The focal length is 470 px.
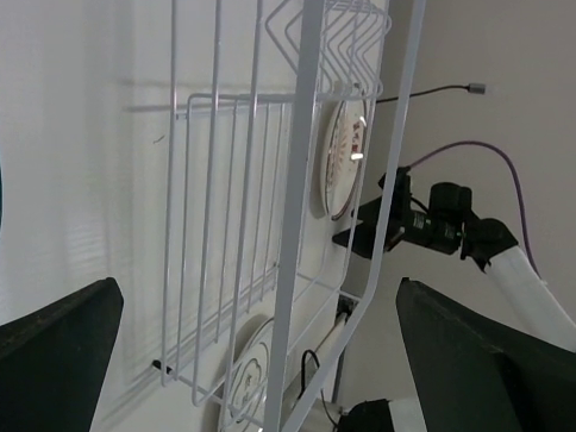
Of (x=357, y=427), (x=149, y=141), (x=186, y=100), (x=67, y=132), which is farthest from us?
(x=357, y=427)

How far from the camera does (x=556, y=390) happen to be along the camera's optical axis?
6.5cm

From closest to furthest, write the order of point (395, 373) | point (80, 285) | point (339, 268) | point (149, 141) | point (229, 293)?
1. point (80, 285)
2. point (149, 141)
3. point (229, 293)
4. point (339, 268)
5. point (395, 373)

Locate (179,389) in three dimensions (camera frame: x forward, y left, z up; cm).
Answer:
(39.8, 9.5, -15.1)

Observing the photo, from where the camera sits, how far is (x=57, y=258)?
0.802ft

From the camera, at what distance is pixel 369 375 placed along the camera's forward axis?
1171 mm

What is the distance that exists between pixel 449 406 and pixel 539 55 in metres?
1.03

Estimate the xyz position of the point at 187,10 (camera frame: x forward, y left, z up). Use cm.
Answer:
(30.9, 6.6, 13.6)

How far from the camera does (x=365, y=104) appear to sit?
836mm

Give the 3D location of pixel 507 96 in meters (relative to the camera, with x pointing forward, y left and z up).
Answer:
(0.979, -0.455, 0.246)

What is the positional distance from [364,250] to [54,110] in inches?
25.24

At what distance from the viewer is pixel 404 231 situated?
0.77 metres

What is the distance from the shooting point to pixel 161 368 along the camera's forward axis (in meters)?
0.35

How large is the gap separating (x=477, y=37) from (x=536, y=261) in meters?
0.49

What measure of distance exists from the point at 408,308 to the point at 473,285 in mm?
1002

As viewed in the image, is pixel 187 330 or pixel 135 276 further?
pixel 187 330

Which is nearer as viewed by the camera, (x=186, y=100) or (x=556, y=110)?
(x=186, y=100)

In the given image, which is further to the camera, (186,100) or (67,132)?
(186,100)

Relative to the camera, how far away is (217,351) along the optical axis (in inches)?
17.77

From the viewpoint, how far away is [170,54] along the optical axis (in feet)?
0.99

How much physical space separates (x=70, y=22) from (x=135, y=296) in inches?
6.85

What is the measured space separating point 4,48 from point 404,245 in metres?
0.99

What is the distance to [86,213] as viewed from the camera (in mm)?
258
